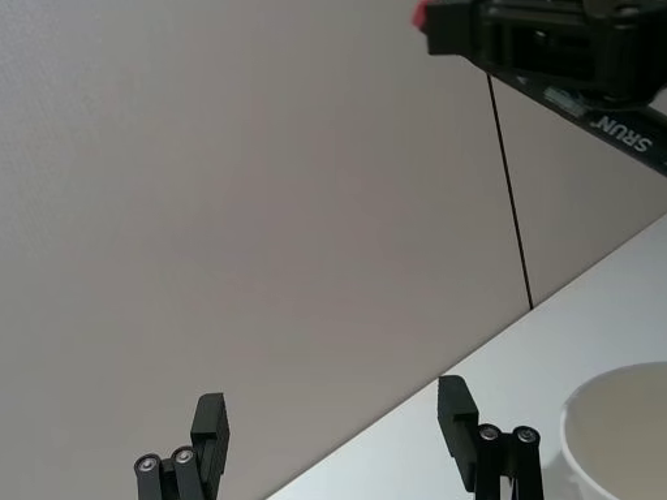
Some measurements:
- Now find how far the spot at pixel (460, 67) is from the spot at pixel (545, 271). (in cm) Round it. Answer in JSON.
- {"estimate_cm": 22}
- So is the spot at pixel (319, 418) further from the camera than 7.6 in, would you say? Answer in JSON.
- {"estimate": true}
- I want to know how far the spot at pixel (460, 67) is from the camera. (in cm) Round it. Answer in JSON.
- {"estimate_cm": 42}
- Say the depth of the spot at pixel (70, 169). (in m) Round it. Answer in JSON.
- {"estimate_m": 0.28}
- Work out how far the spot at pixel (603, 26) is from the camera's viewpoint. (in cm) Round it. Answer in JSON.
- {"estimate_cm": 13}
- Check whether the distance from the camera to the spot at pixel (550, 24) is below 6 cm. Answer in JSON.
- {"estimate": false}
